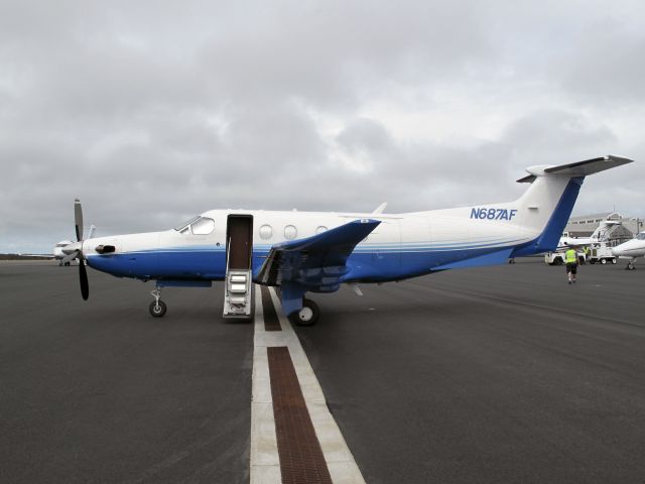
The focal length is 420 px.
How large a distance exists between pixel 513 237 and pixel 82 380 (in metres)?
11.0

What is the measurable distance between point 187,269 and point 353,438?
7.87m

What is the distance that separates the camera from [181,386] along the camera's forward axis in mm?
4887

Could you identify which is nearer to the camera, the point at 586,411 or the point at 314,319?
the point at 586,411

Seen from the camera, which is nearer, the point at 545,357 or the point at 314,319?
the point at 545,357

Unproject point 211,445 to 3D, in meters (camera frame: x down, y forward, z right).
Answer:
(1.60, 3.33, -0.88)

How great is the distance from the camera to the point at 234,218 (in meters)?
10.7

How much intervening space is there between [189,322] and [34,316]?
3988 mm

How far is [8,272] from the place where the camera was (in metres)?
30.6

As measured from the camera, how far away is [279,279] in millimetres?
9273

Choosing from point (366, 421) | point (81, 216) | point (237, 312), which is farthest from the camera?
point (81, 216)

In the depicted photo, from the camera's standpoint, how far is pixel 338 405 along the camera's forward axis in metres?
4.27

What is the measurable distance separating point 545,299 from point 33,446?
14.1m

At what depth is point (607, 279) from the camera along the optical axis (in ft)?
72.9

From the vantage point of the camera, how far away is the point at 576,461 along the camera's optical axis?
3094mm

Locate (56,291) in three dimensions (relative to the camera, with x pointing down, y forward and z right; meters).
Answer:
(1.94, 16.38, -10.31)

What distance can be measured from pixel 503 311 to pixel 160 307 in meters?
8.87

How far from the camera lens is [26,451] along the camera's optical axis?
3.24 m

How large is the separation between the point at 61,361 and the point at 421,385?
5.01 m

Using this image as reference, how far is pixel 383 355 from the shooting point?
646cm

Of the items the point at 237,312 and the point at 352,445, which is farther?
the point at 237,312

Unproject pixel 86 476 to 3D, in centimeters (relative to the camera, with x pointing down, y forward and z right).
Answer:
(158, 285, -160)

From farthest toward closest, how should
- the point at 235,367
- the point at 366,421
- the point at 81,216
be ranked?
the point at 81,216 > the point at 235,367 > the point at 366,421
